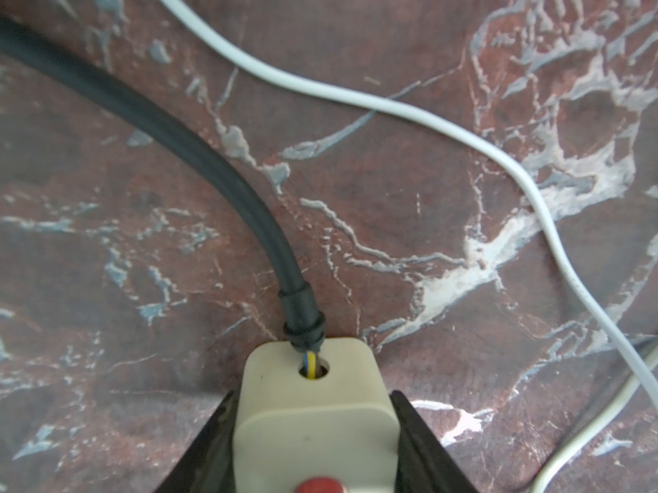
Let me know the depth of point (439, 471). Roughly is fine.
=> 0.06 metres
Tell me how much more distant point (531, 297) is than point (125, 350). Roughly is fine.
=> 0.03 metres
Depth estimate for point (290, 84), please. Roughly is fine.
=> 0.08 metres
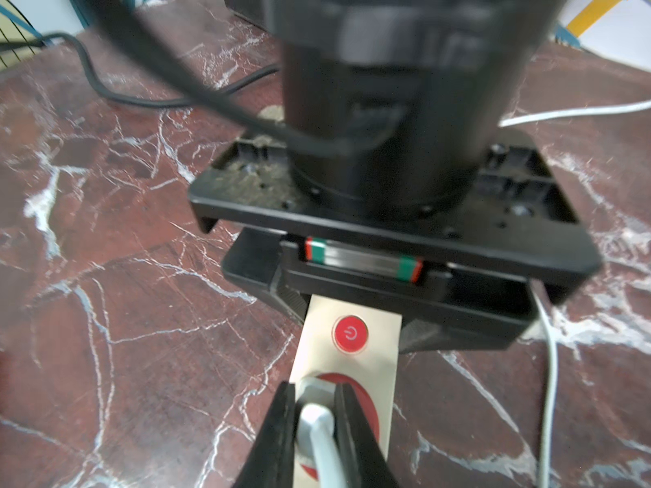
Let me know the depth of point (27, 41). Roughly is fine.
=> 0.32 metres
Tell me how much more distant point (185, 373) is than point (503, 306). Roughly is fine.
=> 0.07 metres
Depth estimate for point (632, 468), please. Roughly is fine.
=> 0.13 metres
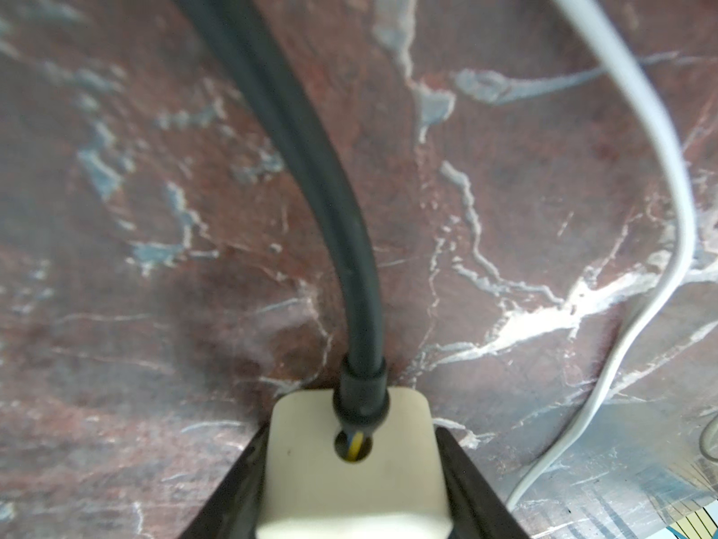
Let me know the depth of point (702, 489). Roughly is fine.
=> 0.35 metres
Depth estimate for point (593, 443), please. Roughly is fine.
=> 0.17 metres
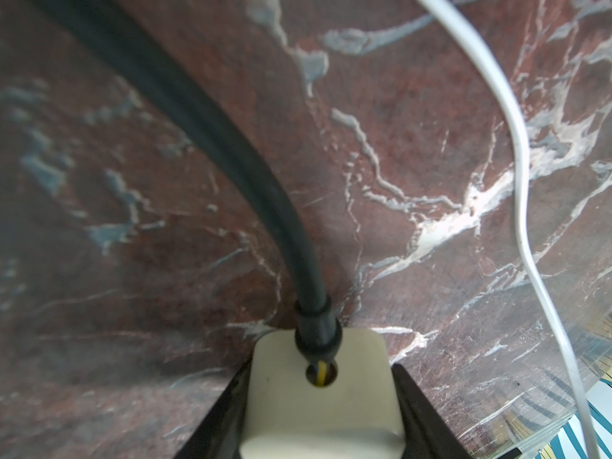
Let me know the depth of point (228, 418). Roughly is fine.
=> 0.07 metres
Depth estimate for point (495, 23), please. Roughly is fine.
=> 0.07 metres
